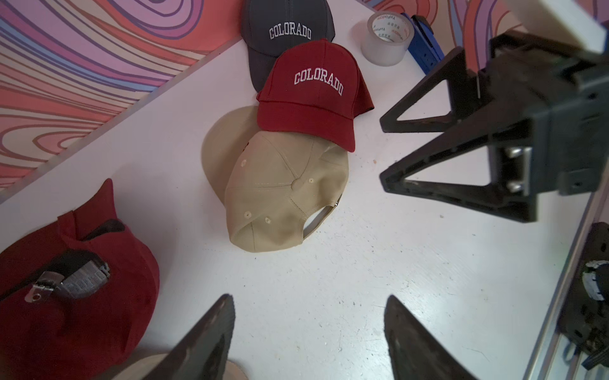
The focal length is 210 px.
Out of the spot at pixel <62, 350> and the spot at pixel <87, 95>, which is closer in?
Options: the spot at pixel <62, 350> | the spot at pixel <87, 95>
the spot at pixel <62, 350>
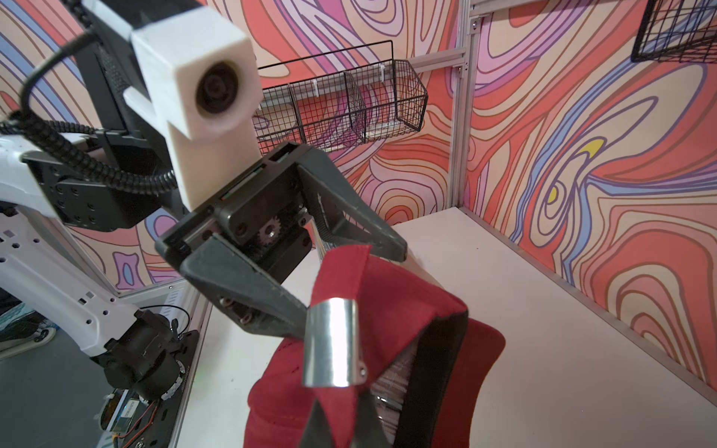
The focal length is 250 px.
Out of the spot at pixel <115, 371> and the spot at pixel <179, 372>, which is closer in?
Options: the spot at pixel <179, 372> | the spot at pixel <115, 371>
the spot at pixel <115, 371>
